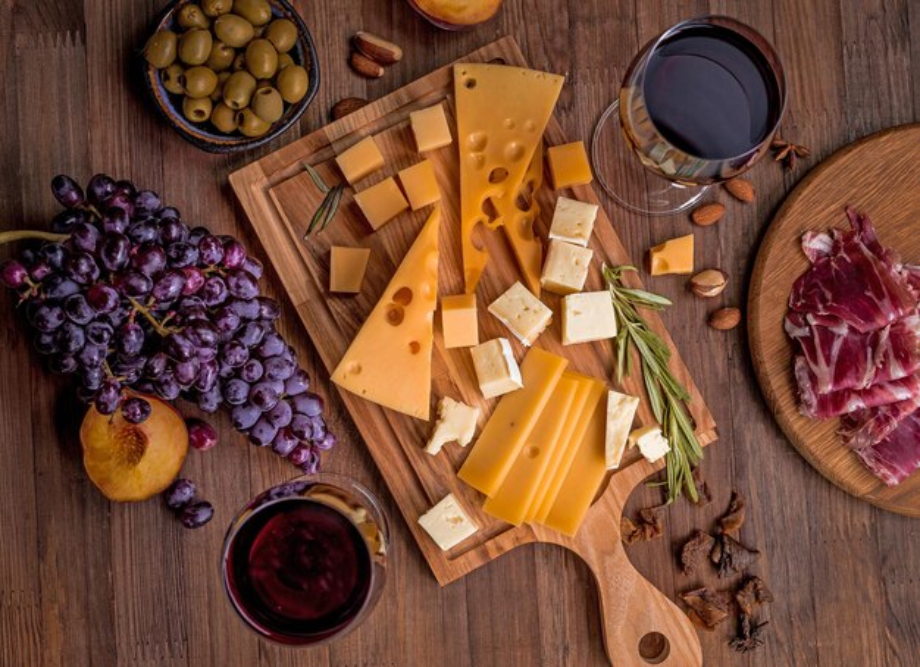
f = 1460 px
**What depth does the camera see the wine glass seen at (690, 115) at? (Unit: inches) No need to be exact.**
35 inches from the camera.

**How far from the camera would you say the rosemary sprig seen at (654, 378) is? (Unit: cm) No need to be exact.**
The depth is 97 centimeters.

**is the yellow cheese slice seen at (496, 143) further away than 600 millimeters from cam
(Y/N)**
Y

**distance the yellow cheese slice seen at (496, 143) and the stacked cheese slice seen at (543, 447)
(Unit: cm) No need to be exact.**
Around 21 centimeters, point to point.

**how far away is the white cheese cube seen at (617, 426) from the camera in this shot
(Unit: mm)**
Looks like 963 millimeters.

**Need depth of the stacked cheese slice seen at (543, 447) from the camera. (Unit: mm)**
The stacked cheese slice seen at (543, 447) sits about 965 millimeters away.

